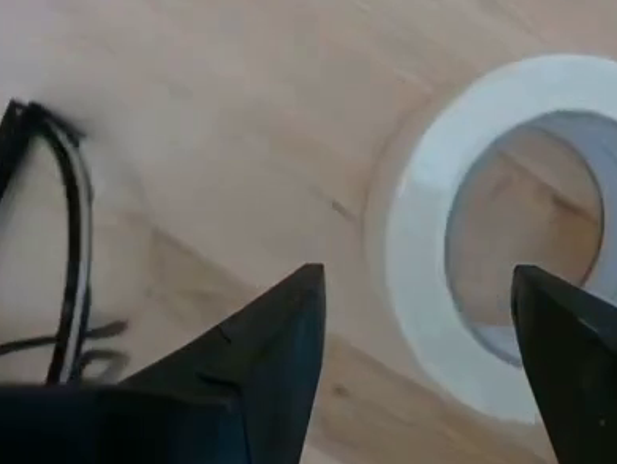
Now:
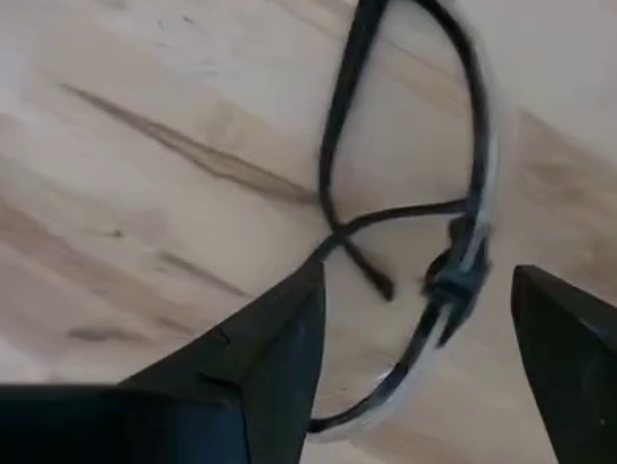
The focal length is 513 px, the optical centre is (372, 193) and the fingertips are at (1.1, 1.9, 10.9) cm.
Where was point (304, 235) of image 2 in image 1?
out of view
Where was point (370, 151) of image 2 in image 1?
[9, 280]
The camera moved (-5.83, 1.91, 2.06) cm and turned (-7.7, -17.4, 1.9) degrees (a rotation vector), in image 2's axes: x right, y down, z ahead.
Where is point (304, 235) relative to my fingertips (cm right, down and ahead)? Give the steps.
Same point in image 1: out of view, so can't triangulate
Depth by eye ≈ 17.4 cm
Right of the camera = (x - centre x) · depth / focal length = (304 - 372) · 17.4 / 513 = -2.3 cm
Down from the camera = (y - centre y) · depth / focal length = (235 - 193) · 17.4 / 513 = 1.4 cm
From the fingertips = (right, down, depth) - fingertips = (-2.3, 1.4, 17.4) - (1.1, 1.9, 10.9) = (-3.4, -0.5, 6.5) cm
Between the fingers? no
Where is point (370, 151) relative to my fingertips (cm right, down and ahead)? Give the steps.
Same point in image 1: (9, 280)
Lens distortion: small
With the camera's turn undone = (9, 280) rotated by (7.7, 17.4, -1.9) degrees = (211, 210)
Shift in x = 211 - 370 = -159 px
Pixels from centre = 211 - 372 = -161 px
Depth = (focal length · move right - pixels from centre · move ahead) / shift = (513 · (-5.83) - (-161) · 2.06) / (-159) = (-2990.79 - (-331.66)) / (-159) = -2659.13 / (-159) = 16.7 cm
Right of the camera = (x - centre x) · depth / focal length = (370 - 372) · 16.7 / 513 = -0.1 cm
Down from the camera = (y - centre y) · depth / focal length = (151 - 193) · 16.7 / 513 = -1.4 cm
From the fingertips = (right, down, depth) - fingertips = (-0.1, -1.4, 16.7) - (1.1, 1.9, 10.9) = (-1.2, -3.3, 5.8) cm
Between the fingers? no
